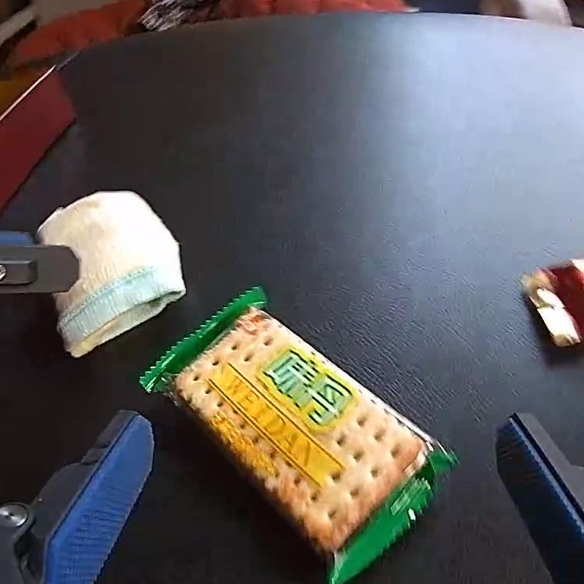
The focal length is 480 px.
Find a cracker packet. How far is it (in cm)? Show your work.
Position in the image: (296, 437)
Opposite edges: (252, 480), (362, 387)
Span in pixels = sqrt((362 - 252)^2 + (480 - 387)^2) = 144 px
True span: about 4.6 cm
Distance = focal length * true span / span in pixels = 480 * 4.6 / 144 = 15.3 cm
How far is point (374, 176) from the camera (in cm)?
27.0
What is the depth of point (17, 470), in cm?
17.1
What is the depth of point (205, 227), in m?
0.258
